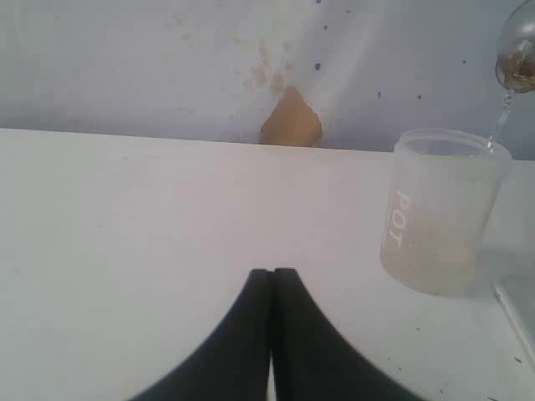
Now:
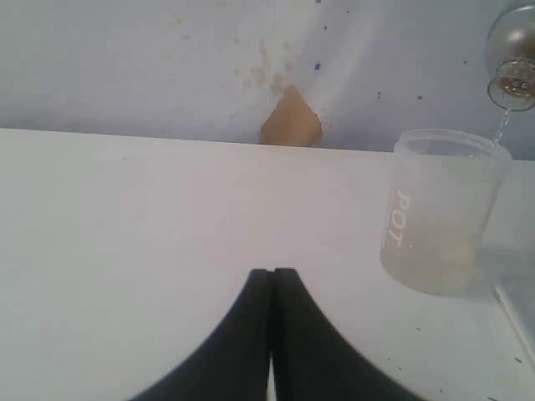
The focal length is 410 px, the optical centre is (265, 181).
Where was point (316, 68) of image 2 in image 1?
[316, 68]
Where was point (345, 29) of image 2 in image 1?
[345, 29]
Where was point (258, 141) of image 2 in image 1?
[259, 141]
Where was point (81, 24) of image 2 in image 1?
[81, 24]
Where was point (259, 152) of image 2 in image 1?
[259, 152]
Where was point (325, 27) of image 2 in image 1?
[325, 27]
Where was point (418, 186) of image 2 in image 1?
[418, 186]
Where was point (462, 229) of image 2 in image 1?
[462, 229]
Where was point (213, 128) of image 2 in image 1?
[213, 128]
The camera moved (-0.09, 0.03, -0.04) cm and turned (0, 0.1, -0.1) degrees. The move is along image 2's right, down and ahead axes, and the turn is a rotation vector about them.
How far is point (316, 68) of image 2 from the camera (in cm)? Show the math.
Same point in image 1: (316, 68)
Lens distortion: small
Without the rotation = (316, 68) rotated by (0, -0.1, 0.1) degrees = (315, 68)
Parallax in x = 315 - 316 = -1 px, too small to triangulate
Depth by eye: about 63.4 cm
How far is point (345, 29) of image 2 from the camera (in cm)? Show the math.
Same point in image 1: (345, 29)
Lens distortion: small
Without the rotation = (345, 29) rotated by (0, -0.1, 0.1) degrees = (345, 29)
Parallax in x = 345 - 345 = 0 px, too small to triangulate
Depth by eye: about 59.4 cm
